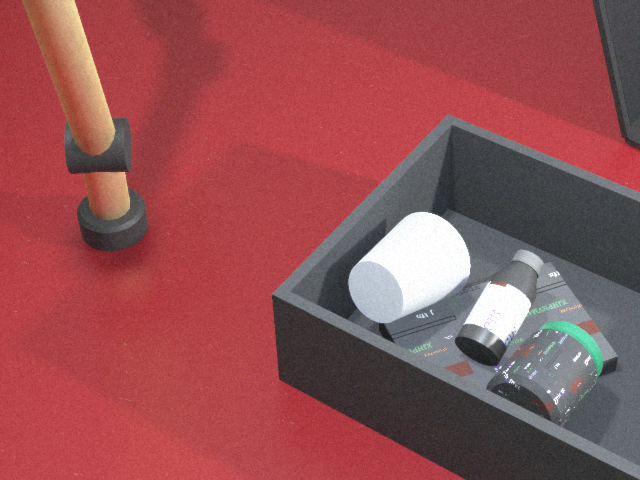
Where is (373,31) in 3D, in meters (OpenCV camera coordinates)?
(0.066, -0.257, 1.730)

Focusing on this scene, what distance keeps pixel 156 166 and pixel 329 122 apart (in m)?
0.205

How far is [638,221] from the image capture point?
4.398 ft

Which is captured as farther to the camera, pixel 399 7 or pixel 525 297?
pixel 399 7

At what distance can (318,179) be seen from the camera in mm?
1540

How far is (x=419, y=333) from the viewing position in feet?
4.399

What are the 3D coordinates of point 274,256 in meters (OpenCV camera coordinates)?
(-0.047, 0.017, 1.458)

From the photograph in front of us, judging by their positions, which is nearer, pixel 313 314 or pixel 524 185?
pixel 313 314

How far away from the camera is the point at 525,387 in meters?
1.194

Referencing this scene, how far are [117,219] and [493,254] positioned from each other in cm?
39.1

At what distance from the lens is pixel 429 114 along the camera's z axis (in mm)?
1613

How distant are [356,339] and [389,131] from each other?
0.433 metres

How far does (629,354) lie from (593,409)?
0.079 m

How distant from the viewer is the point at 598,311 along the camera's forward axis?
1.384 metres

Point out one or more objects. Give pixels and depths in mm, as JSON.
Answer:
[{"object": "bottle", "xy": [500, 310], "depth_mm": 1286}]

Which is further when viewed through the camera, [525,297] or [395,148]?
[395,148]

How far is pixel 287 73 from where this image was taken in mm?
1676

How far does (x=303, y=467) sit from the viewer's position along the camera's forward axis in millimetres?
1266
